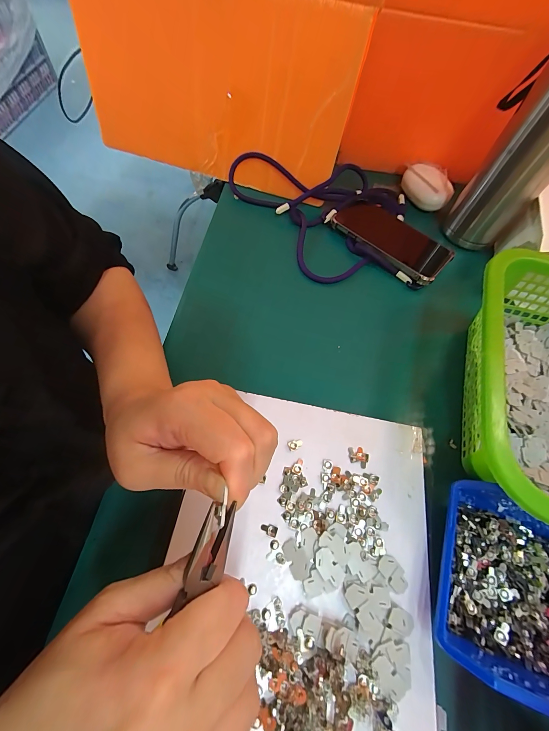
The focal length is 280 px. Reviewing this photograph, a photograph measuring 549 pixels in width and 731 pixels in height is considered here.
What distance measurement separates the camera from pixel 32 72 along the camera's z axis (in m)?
1.558

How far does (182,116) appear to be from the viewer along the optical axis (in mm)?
427

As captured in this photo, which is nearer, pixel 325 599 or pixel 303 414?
pixel 325 599

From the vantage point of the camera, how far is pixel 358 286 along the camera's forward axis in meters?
0.382

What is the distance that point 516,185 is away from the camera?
350mm

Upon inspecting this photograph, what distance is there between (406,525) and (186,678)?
0.196m

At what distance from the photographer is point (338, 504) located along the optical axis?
0.796ft

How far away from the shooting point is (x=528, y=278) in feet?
0.991

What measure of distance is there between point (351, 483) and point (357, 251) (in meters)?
0.307

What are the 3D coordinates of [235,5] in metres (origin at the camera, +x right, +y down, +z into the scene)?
(-0.044, -0.408, 0.322)

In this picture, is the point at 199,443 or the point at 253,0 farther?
the point at 253,0

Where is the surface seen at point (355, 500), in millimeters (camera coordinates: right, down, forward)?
(69, 116, 244)

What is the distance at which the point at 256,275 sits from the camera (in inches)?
15.68

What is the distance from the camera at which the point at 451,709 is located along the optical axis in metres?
0.245

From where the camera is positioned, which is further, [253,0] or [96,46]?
[96,46]

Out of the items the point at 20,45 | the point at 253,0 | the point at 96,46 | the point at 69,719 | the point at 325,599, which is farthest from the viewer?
the point at 20,45

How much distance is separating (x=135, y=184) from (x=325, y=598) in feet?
6.603

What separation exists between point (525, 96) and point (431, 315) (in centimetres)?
24.8

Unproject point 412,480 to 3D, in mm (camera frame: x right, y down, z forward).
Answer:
(123, 103, 254)

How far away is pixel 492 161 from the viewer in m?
0.354

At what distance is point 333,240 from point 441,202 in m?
0.179

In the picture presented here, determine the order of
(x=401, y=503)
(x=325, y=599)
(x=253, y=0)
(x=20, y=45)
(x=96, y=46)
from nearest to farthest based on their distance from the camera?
(x=325, y=599) → (x=401, y=503) → (x=253, y=0) → (x=96, y=46) → (x=20, y=45)

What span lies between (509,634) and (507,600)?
2.1cm
